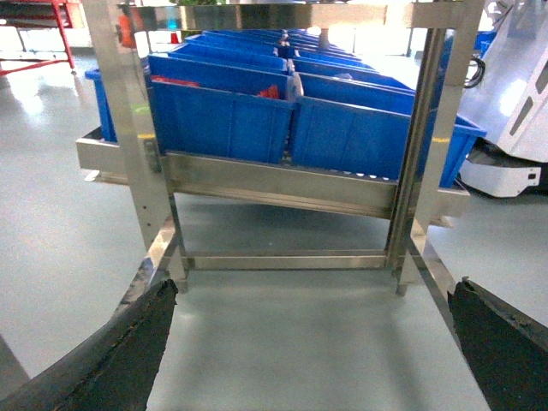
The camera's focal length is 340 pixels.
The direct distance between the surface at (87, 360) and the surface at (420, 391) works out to 76.1 cm.
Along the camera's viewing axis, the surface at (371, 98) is 111.4 cm out.
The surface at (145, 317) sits 8.0 cm from the camera.
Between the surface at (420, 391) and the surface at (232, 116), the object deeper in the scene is the surface at (232, 116).
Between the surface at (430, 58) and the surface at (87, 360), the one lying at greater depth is the surface at (430, 58).
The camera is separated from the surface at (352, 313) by 84.5 cm.
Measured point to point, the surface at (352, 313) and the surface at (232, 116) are 56.1 cm apart.
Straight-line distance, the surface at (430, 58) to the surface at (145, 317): 73.2 cm.
